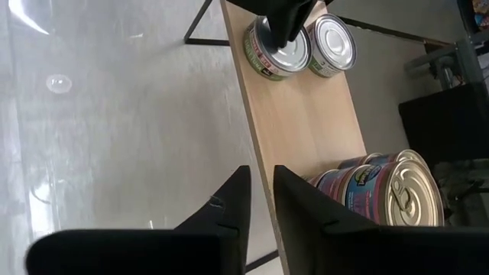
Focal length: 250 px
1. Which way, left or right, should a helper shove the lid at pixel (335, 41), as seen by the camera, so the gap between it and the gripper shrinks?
Left.
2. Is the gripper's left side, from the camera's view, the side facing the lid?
No.
